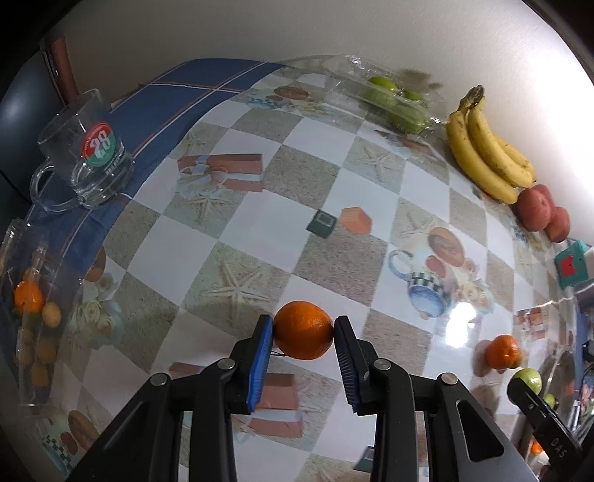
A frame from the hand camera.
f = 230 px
Estimate depth: the surface at x=231, y=399. No need to be exact.
6 cm
Please tell me the depth of the surface at x=488, y=309 as seen from the camera. No need to be exact.
18 cm
How much depth separates the small orange at x=303, y=330 from the blue cloth at x=160, y=107? No need to be exact.
14 cm
quick check: the surface at x=248, y=441 or the surface at x=299, y=185 closer to cam?
the surface at x=248, y=441
Could you tell me how far apart the blue cloth at x=160, y=107 and the small orange at x=303, y=330 really are? No need to be exact.
38 cm
how far away is the patterned tablecloth at x=260, y=238 from the camera in this shot
No need to be exact.
18 cm
Measure the surface at x=299, y=185 to the patterned tablecloth at x=260, y=238, straight line. No need to be exact.
6 cm
Please report how much more distance separates the camera from the surface at x=216, y=218 than from the surface at x=243, y=391. No need to be exact.
12 cm
